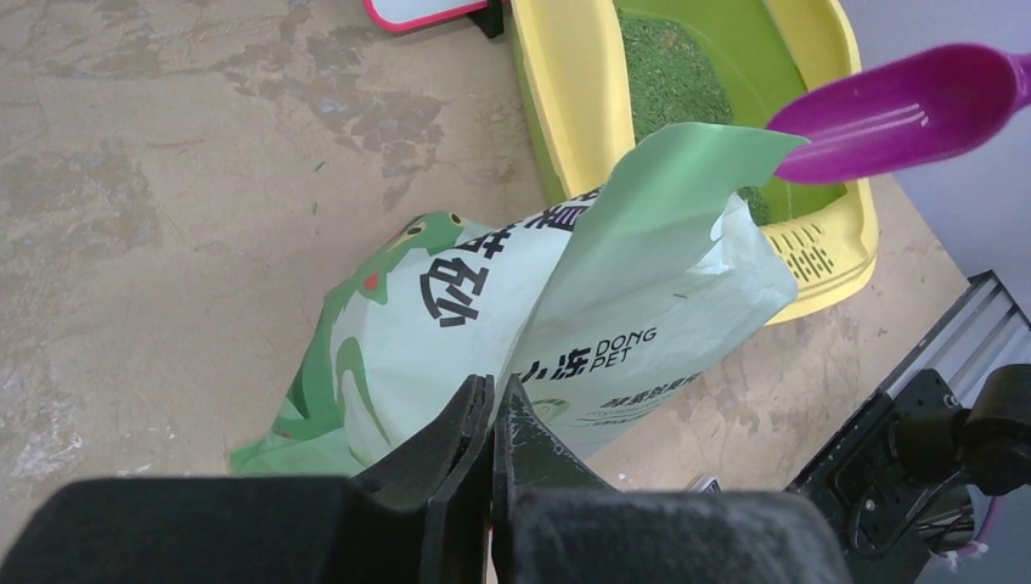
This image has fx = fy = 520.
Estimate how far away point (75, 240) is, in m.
0.323
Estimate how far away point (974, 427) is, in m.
0.397
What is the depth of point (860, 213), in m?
0.417
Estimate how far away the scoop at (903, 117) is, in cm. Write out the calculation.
Real size ≈ 5.8 cm
Endpoints: (890, 62), (916, 166)
Size in pixels = √((916 − 890)² + (166 − 62)²) = 107 px
Depth = focal length × real size / size in pixels = 520 × 5.8 / 107 = 28.2 cm
